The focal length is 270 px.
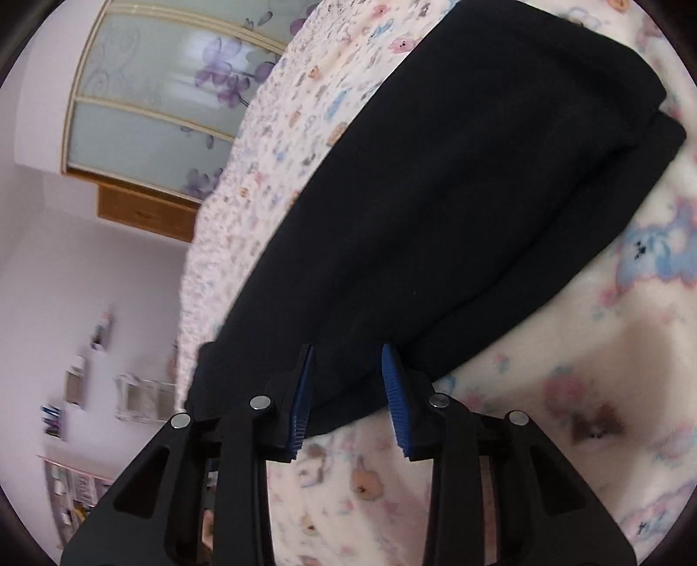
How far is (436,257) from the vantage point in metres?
0.111

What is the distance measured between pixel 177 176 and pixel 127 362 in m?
1.905

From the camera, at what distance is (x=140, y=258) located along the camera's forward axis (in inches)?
106.65

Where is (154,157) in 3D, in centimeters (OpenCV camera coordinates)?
(-176.5, -115.4, 178.6)

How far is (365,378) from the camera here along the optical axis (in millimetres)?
134

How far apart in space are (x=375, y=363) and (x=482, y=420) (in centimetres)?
6.6

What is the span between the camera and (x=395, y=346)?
0.372 ft

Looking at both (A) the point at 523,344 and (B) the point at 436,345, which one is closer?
(A) the point at 523,344

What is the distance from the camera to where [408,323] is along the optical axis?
11.5cm

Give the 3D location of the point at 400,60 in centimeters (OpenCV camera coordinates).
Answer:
(5.1, -21.2, 18.5)

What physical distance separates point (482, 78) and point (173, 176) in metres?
2.740

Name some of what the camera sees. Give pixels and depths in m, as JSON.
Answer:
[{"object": "pants", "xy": [457, 196], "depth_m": 0.105}]

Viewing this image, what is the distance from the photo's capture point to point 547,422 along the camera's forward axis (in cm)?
6.4

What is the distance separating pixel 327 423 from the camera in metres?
0.150

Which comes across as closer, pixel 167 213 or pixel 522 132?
pixel 522 132

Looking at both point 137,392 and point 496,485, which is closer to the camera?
point 496,485

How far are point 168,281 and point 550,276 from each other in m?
3.600

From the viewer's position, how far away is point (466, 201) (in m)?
0.102
